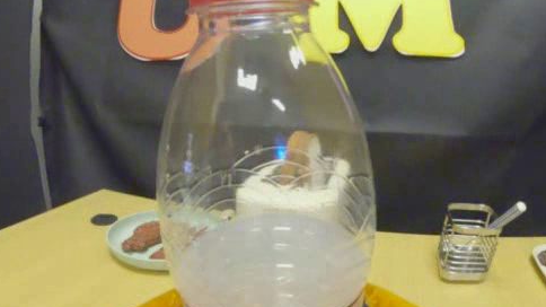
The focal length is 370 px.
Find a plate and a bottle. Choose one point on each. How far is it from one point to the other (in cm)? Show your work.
Plate: at (120, 231), depth ≈ 58.9 cm
Bottle: at (265, 169), depth ≈ 8.3 cm
Offset across the image ≈ 31.0 cm
Depth offset = 58.9 - 8.3 = 50.6 cm
Straight-line distance = sqrt(offset across the image^2 + depth offset^2) = sqrt(31.0^2 + 50.6^2) = 59.3 cm
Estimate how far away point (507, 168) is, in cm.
61.7
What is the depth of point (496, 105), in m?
0.61
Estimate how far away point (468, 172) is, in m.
0.64
